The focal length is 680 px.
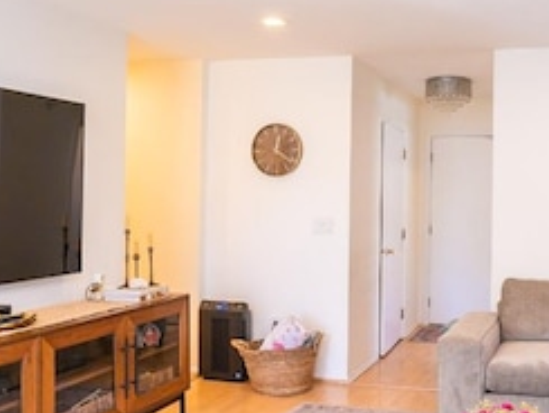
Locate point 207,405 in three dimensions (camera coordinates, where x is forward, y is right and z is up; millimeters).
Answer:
(4490, -383, -1245)

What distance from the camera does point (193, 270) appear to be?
17.1 ft

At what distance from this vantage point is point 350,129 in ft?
15.7

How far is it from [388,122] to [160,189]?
6.31 ft

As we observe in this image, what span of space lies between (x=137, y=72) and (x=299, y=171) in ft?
4.76

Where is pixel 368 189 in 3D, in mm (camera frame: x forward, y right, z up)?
(5307, 756, 134)

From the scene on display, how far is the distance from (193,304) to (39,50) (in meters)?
2.16

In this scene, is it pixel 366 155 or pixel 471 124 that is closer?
pixel 366 155

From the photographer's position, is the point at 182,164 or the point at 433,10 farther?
the point at 182,164

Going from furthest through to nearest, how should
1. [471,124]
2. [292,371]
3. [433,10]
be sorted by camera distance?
[471,124] → [292,371] → [433,10]

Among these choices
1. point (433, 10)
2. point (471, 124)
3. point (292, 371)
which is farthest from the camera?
point (471, 124)

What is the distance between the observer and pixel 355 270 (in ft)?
16.3

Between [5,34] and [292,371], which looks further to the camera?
[292,371]

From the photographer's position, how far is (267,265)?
16.7 feet

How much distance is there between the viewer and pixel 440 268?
6764 millimetres

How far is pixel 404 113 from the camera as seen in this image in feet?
20.5

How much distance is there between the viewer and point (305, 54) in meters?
4.84

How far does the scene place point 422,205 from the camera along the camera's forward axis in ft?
22.0

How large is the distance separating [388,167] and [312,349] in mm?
1820

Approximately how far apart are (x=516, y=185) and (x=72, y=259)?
2673 millimetres

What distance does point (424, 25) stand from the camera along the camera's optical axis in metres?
3.80

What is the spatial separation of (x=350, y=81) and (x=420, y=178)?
7.35 feet

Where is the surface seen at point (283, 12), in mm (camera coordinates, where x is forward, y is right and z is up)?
(3725, 68, 1048)
